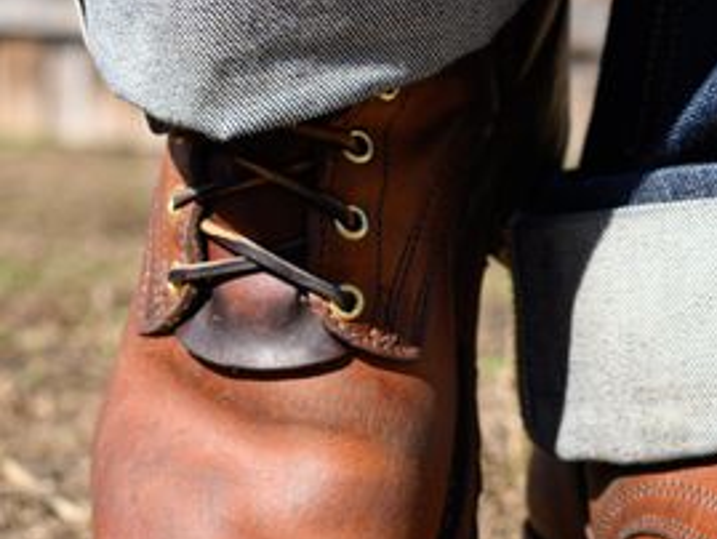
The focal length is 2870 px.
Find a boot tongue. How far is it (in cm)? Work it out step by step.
Pixel: (259, 297)
Opposite edges: (257, 137), (262, 372)
Size in pixels = √((262 - 257)² + (372 - 137)²) = 235 px
Real size ≈ 7.2 cm
Distance from the camera = focal length · real size / size in pixels = 2870 · 7.2 / 235 = 87.9 cm
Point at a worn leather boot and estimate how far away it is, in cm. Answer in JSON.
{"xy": [299, 436], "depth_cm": 86.9}
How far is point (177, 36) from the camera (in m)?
0.820
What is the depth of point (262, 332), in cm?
87.7
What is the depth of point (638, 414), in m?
0.905
